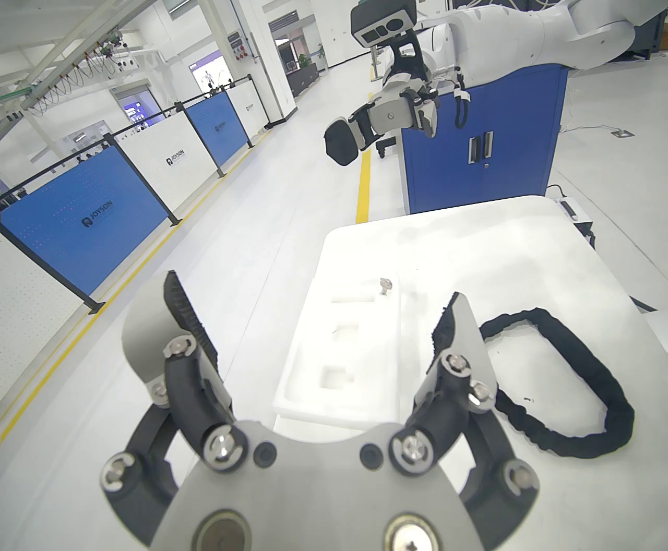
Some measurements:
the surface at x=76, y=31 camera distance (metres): 3.88
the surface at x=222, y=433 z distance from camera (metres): 0.06
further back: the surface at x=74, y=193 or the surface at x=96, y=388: surface at x=74, y=193
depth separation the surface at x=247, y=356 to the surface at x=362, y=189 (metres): 0.90
